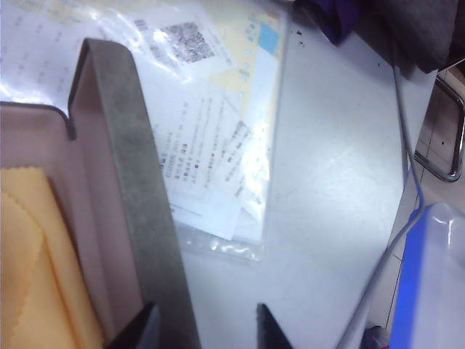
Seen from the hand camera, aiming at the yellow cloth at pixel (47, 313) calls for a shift down.
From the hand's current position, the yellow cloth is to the left.
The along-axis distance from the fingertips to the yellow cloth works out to 0.030 m.
